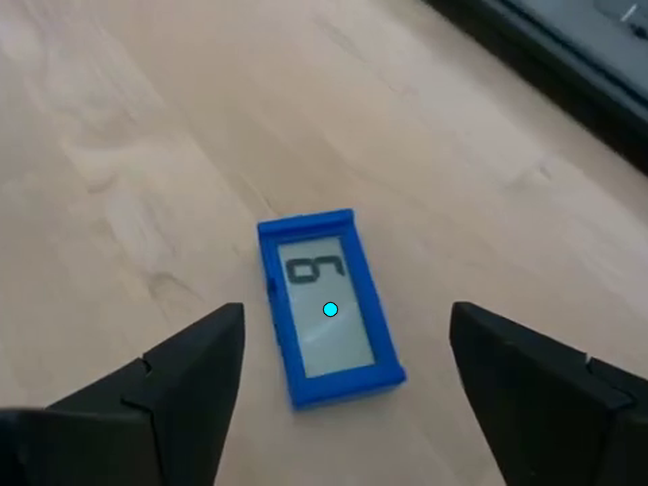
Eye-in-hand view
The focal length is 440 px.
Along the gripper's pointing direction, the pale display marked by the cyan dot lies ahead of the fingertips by 1.3 inches.
